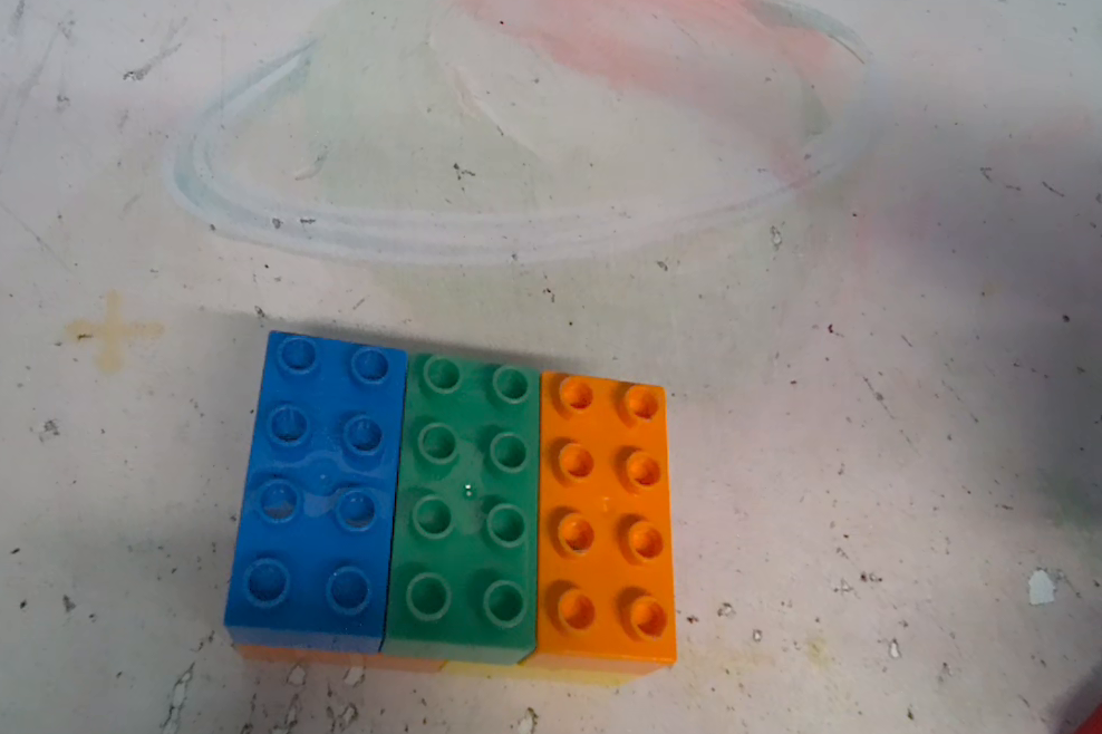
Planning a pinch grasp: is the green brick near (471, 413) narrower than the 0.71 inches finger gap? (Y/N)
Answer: N.
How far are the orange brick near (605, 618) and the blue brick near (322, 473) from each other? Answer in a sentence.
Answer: The Euclidean distance from the orange brick near (605, 618) to the blue brick near (322, 473) measures 2.7 inches.
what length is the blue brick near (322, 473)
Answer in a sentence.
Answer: In the real world, the longest dimension of the blue brick near (322, 473) is about 2.6 inches.
